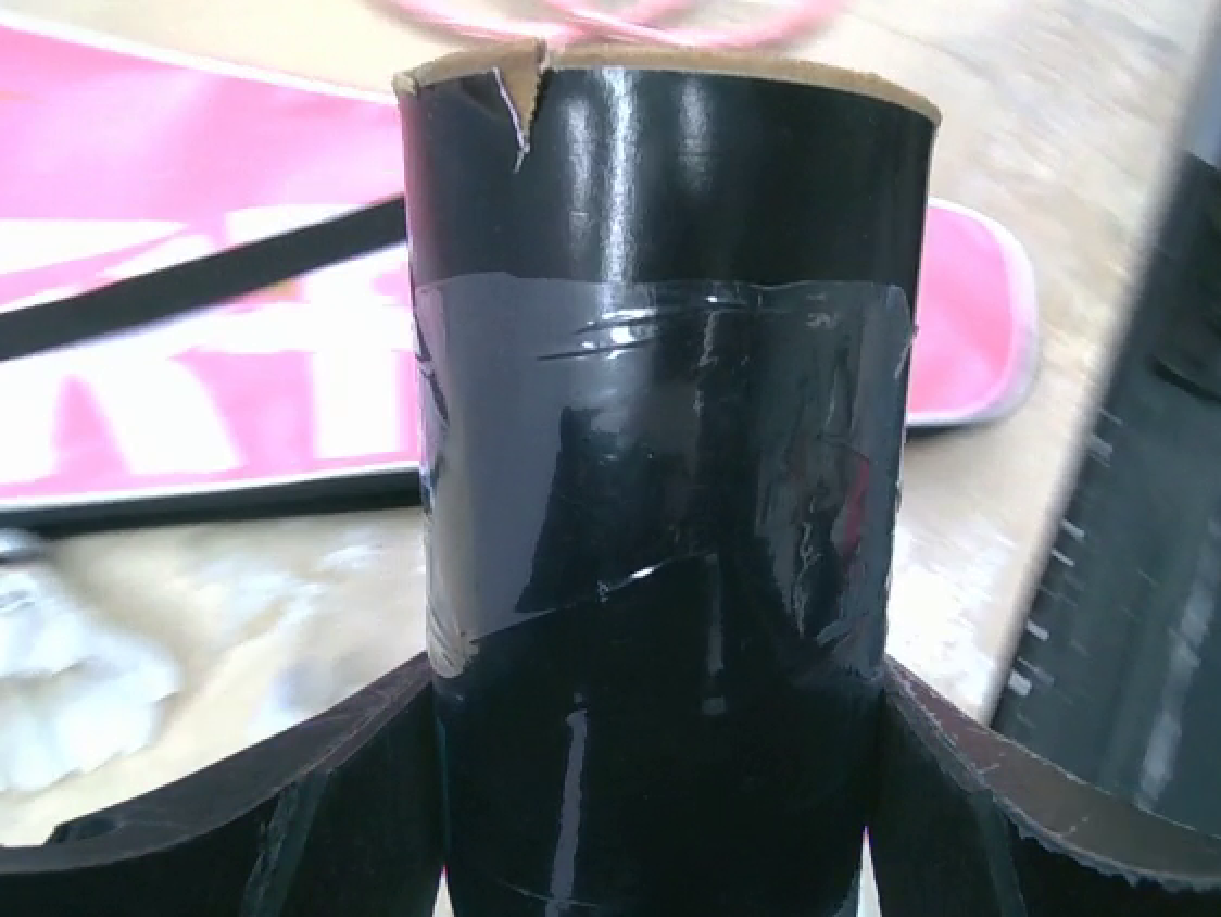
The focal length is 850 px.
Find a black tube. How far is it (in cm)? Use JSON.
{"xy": [668, 240], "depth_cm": 8.0}
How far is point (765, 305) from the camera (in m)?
0.084
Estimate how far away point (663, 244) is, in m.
0.080
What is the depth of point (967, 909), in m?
0.091
